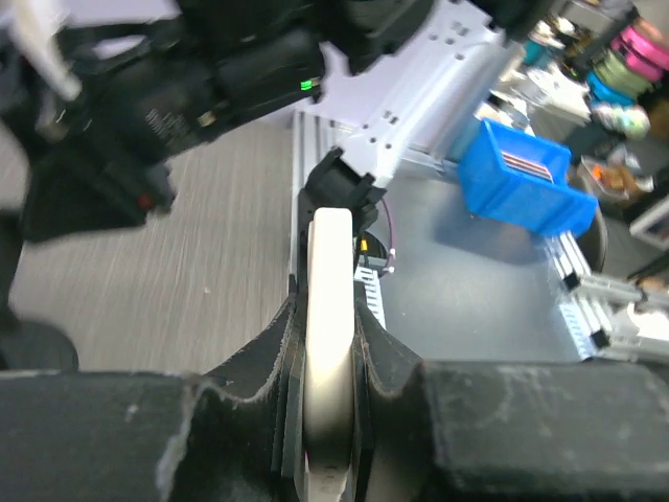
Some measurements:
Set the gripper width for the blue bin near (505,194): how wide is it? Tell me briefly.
9.8 inches, roughly.
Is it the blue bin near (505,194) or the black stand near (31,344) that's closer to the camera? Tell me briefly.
The black stand.
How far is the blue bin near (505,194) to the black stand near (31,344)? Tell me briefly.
That's roughly 26.8 inches.
